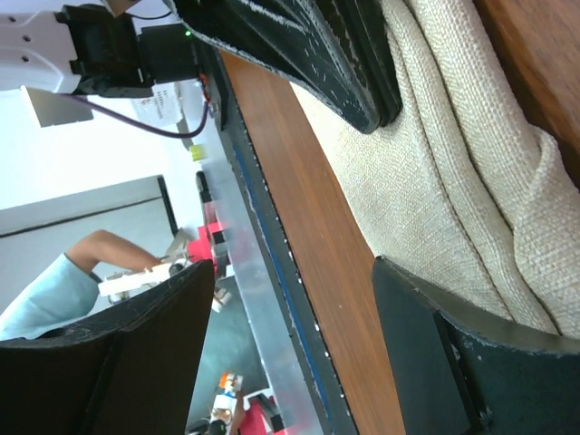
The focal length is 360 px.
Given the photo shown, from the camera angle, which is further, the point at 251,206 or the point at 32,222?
the point at 32,222

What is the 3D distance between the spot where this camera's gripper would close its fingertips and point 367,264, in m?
0.05

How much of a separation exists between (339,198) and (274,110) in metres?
0.10

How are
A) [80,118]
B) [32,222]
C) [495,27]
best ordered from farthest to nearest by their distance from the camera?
[32,222], [80,118], [495,27]

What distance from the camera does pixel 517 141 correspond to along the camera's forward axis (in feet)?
0.26

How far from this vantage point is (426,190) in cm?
10.5

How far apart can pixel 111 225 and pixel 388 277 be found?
2994mm

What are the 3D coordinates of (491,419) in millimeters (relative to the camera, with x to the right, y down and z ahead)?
(36, 37, 66)

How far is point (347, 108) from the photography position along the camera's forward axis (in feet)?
0.37

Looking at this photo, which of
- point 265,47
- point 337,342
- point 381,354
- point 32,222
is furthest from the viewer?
point 32,222

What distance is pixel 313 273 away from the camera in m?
0.28

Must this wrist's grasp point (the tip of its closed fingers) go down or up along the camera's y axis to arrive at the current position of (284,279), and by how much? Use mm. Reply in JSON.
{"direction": "down", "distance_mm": 40}

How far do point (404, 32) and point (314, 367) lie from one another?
311mm

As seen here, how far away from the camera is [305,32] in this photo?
9.9cm

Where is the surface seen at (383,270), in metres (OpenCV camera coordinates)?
(0.033, 0.018, 0.137)

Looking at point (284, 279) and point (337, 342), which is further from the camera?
point (284, 279)

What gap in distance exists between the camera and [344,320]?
23.7 cm

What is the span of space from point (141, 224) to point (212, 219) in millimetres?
2071

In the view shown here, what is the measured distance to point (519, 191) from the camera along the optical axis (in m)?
0.08

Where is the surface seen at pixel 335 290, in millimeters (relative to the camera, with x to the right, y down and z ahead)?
(26, 45, 239)

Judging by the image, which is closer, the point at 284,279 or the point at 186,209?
the point at 284,279

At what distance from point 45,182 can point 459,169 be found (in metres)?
3.23

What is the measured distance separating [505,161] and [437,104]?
0.073 feet

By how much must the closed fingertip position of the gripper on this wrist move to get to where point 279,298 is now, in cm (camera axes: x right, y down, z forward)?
(-1.9, 6.7, 25.3)

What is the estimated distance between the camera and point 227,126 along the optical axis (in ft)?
1.37

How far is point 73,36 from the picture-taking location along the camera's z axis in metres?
0.34

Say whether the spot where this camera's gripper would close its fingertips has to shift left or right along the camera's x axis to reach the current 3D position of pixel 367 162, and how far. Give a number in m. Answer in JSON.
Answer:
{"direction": "right", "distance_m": 0.028}
